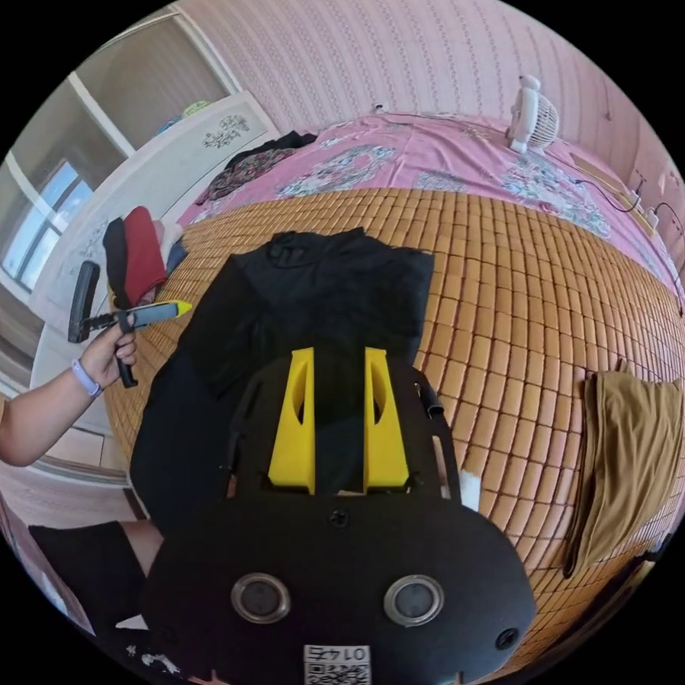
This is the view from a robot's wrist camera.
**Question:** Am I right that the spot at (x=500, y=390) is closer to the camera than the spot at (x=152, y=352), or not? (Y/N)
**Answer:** Y

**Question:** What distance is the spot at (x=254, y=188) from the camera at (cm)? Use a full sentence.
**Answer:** The spot at (x=254, y=188) appears at a camera distance of 70.8 cm.

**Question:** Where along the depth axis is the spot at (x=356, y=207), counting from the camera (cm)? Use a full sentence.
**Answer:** In camera coordinates, the spot at (x=356, y=207) has a depth of 41.5 cm.

